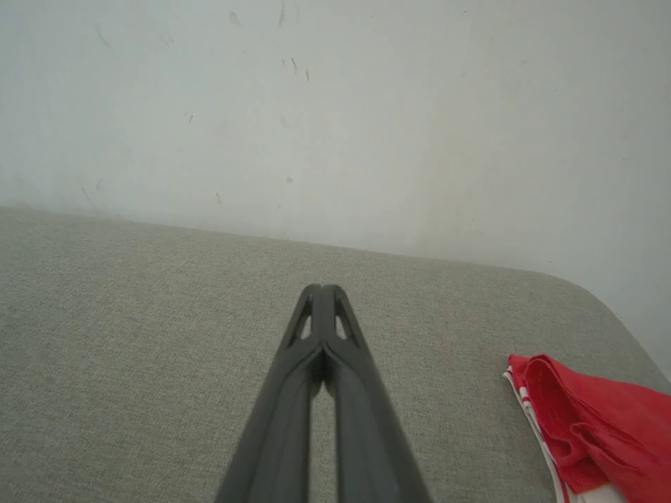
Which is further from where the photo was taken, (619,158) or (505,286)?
(619,158)

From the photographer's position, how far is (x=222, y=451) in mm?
215

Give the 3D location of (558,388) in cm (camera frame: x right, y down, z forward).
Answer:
(15.7, 9.7, 24.4)

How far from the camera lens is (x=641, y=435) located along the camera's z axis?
0.204 m

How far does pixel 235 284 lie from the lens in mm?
360

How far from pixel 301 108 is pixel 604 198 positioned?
0.456 meters

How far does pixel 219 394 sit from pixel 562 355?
0.310m

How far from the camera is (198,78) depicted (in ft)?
1.583

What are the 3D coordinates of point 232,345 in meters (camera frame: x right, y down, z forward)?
(-0.086, 0.079, 0.285)

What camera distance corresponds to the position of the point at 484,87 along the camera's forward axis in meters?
0.444

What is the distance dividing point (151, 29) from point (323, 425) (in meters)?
0.535

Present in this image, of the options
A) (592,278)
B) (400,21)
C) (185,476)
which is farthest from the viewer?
(592,278)

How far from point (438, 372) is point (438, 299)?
4.30 inches

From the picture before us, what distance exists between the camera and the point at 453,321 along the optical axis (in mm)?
348

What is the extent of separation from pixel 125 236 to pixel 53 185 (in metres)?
0.333

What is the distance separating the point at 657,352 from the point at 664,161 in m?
0.391

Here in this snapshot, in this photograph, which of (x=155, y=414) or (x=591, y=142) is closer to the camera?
(x=155, y=414)

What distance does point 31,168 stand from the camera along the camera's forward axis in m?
0.603

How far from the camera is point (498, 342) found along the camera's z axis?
331 mm

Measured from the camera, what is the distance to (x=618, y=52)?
0.403 metres

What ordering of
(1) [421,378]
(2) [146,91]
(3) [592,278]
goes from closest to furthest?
1. (1) [421,378]
2. (2) [146,91]
3. (3) [592,278]

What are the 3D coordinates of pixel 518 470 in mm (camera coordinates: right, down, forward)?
(120, 144, 226)

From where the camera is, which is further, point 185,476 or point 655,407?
point 655,407
